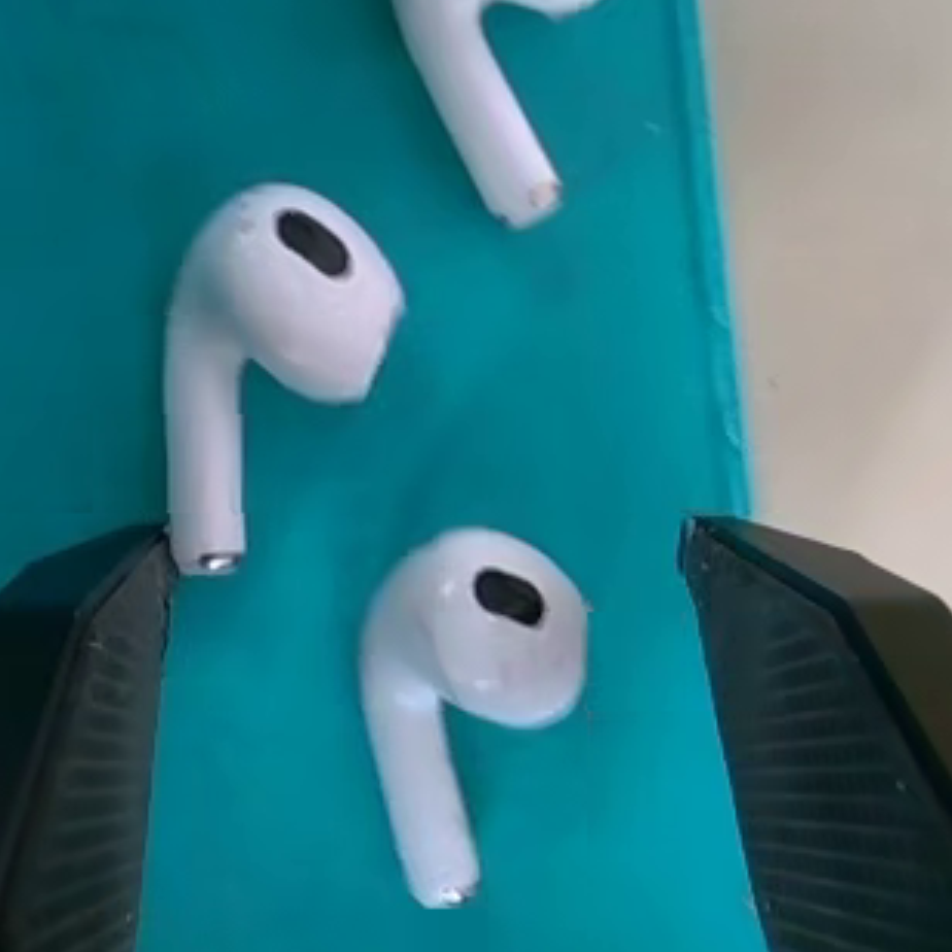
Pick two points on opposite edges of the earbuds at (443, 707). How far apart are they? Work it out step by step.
Physical size ≈ 2.7 cm
Edge pixels: (386, 812), (530, 549)
Size in the image = √((530 − 386)² + (812 − 549)²) = 300 px
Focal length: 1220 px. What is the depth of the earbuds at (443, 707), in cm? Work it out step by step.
Distance from the camera = focal length × physical size ÷ size in the image = 1220 × 2.7 ÷ 300 = 11.0 cm
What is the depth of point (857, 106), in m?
0.121
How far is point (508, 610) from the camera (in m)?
0.104
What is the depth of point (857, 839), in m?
0.071
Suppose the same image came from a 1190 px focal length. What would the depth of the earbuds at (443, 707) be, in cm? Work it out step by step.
Distance from the camera = focal length × physical size ÷ size in the image = 1190 × 2.7 ÷ 300 = 10.7 cm
